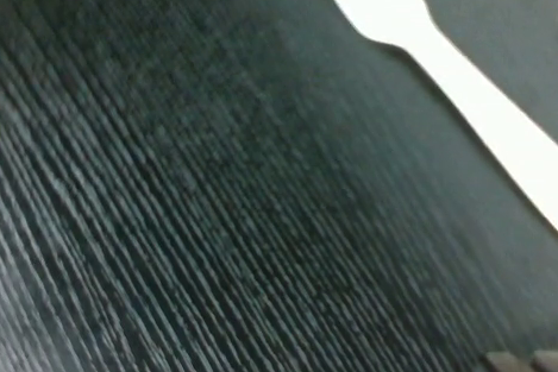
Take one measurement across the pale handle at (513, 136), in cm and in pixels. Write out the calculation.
True size: about 2.1 cm
Edge pixels: (495, 154), (530, 120)
Apparent size = sqrt((530 - 495)^2 + (154 - 120)^2) = 49 px
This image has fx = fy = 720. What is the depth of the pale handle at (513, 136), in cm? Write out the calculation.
Distance from the camera = focal length * true size / apparent size = 720 * 2.1 / 49 = 30.9 cm
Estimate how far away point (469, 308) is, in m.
0.29
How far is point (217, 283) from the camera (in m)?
0.29
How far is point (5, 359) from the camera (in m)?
0.29
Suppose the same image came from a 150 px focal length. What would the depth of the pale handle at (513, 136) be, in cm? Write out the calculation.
Distance from the camera = focal length * true size / apparent size = 150 * 2.1 / 49 = 6.4 cm
